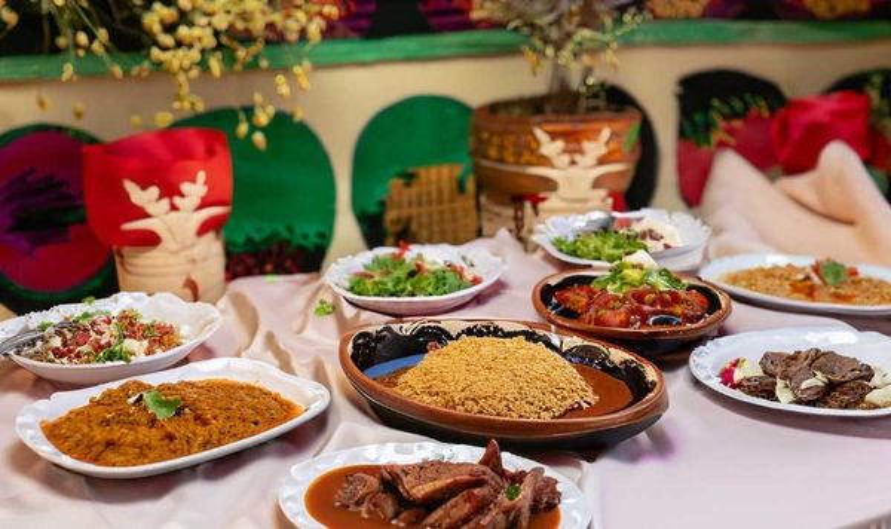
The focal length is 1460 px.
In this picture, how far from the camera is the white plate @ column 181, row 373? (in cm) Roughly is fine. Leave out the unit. 148
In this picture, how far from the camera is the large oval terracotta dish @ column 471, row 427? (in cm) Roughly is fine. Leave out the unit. 134
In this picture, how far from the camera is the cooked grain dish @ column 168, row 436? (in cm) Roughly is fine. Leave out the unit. 133
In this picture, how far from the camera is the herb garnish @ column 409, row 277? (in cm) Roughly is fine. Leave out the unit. 178
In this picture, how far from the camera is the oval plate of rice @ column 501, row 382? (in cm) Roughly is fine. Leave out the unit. 139
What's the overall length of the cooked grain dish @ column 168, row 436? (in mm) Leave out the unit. 236
